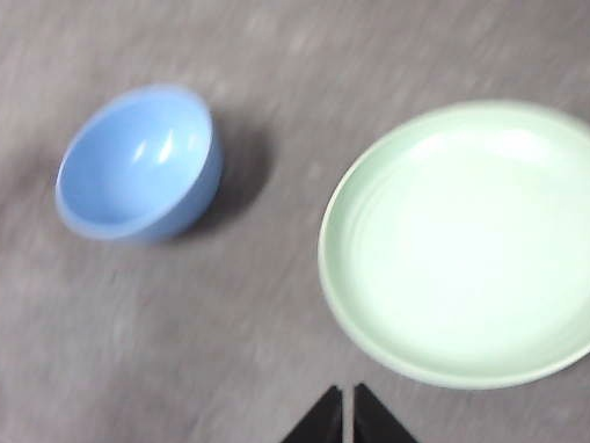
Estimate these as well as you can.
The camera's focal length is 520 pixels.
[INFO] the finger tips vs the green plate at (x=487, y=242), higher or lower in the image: lower
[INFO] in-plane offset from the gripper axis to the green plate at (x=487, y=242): right 9.4 cm, down 3.3 cm
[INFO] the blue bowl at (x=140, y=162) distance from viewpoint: 45.6 cm
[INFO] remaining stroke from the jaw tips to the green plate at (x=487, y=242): 22.8 cm
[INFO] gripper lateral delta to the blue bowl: left 17.8 cm
